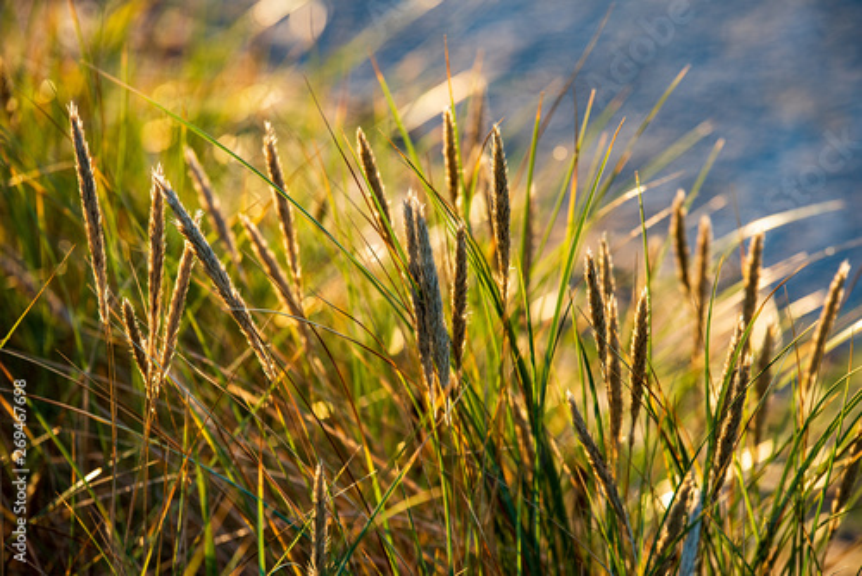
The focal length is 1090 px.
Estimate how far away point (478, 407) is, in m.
0.967
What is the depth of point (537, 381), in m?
0.896
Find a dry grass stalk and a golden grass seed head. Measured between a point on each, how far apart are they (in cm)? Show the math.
Dry grass stalk: at (154, 283), depth ≈ 79.7 cm
Golden grass seed head: at (90, 212), depth ≈ 78.0 cm
Gap across the image ≈ 6.6 cm
Depth gap = 79.7 - 78.0 = 1.7 cm
Total distance = √(gap across the image² + depth gap²) = √(6.6² + 1.7²) = 6.8 cm
